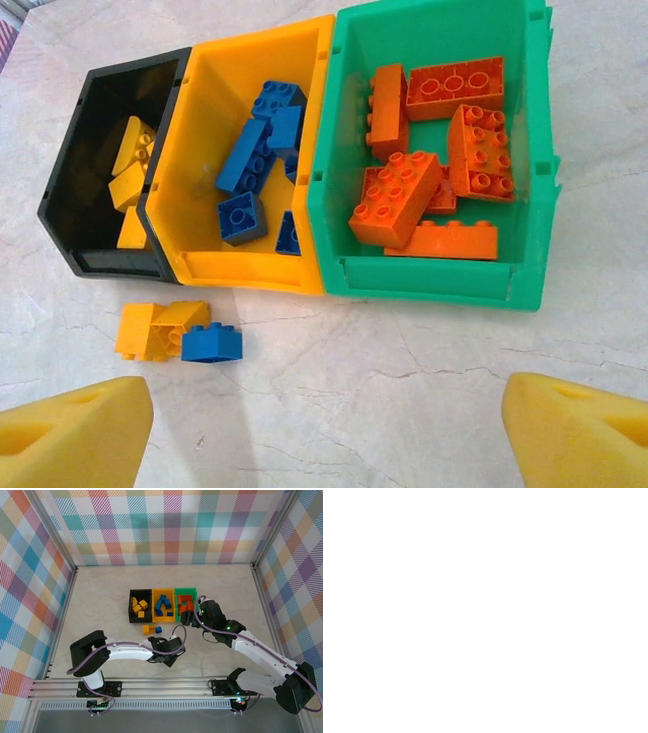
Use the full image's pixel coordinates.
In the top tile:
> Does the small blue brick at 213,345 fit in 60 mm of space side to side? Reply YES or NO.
YES
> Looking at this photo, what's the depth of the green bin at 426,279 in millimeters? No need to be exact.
Close to 222 mm.
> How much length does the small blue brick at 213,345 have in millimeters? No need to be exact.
It measures roughly 41 mm.
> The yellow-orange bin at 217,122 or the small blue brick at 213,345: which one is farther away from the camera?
The yellow-orange bin sits farther back.
